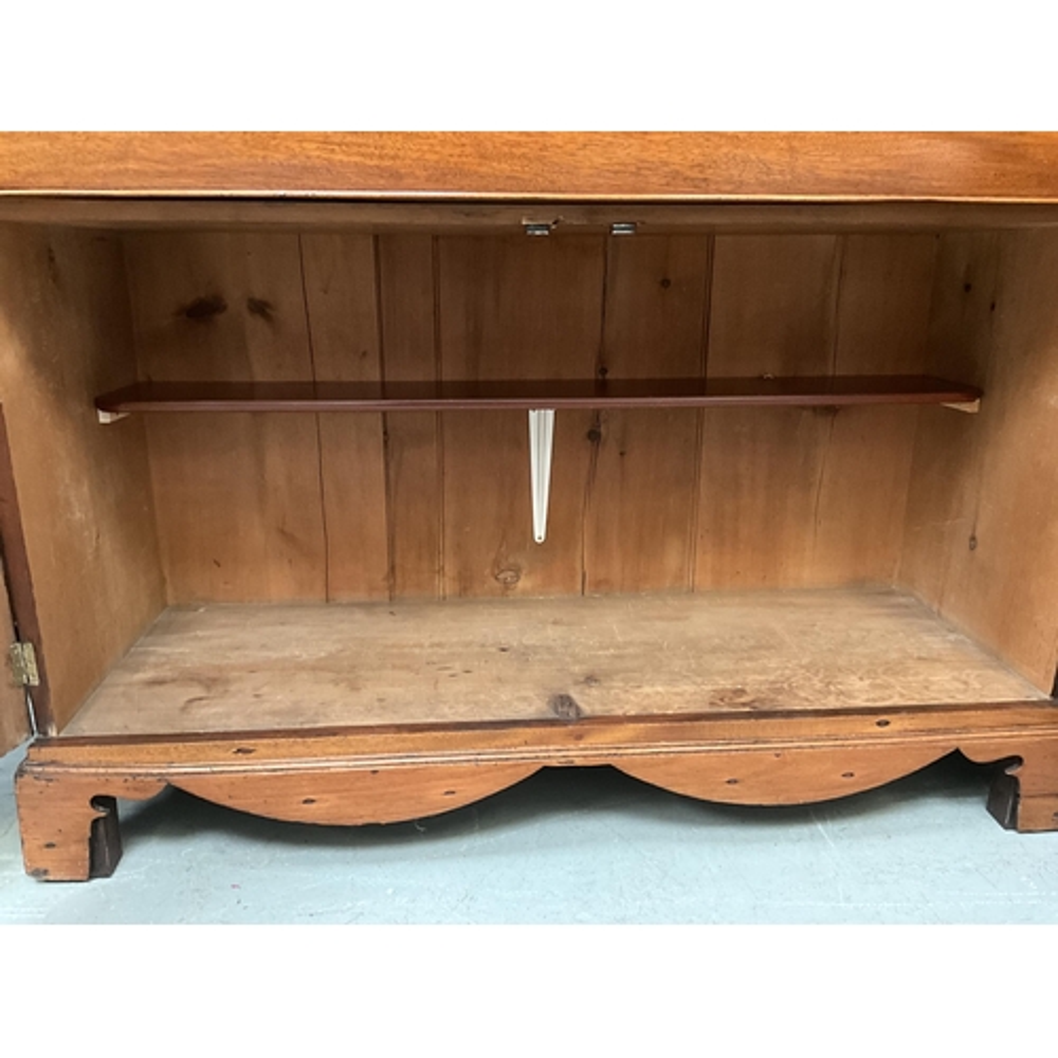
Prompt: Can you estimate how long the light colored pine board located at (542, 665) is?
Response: about 1.12m

